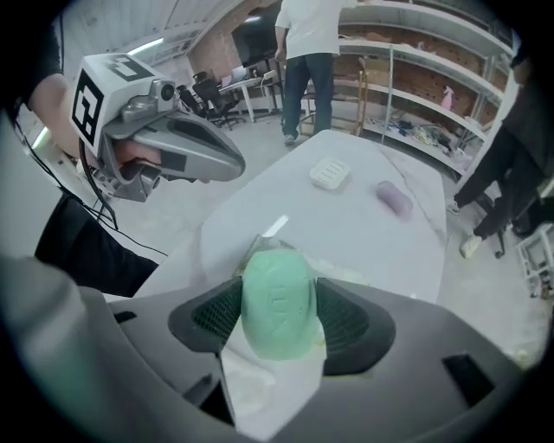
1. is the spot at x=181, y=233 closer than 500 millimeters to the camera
No.
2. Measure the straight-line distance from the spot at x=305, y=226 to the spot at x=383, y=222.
Just about 165 millimeters.
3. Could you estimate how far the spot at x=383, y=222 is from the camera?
It's roughly 228 millimeters from the lens.
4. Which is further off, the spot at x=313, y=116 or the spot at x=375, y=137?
Farther: the spot at x=313, y=116
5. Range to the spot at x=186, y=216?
I'd say 1000 millimeters.
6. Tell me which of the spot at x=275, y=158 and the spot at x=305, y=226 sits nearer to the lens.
The spot at x=305, y=226 is closer to the camera.
